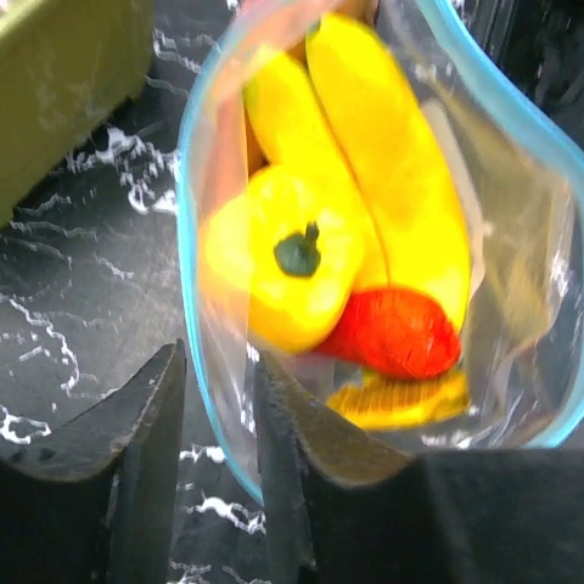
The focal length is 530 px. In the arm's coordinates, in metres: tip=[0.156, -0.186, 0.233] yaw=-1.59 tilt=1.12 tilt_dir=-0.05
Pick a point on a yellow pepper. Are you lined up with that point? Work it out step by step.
Yellow pepper: pixel (281, 242)
Spot straight below the gripper: (204, 403)
Gap right in the picture ~ 0.028 m
Gap up in the picture ~ 0.056 m
Picture right, in the arm's axes = (cos(yaw), sin(yaw)) = (cos(-1.59), sin(-1.59)) = (-0.019, -1.000)
Picture up, in the arm's axes = (-sin(yaw), cos(yaw)) = (1.000, -0.019)
Move = gap right * picture right + gap up * picture up = 0.028 * (-0.019, -1.000) + 0.056 * (1.000, -0.019) = (0.055, -0.029) m
New position = tip + move = (0.156, -0.186) + (0.055, -0.029) = (0.211, -0.215) m
Distance to move = sqrt(0.055**2 + (-0.029)**2) = 0.062 m
Lined up (within 0.02 m)? 0.062 >= 0.02, so no
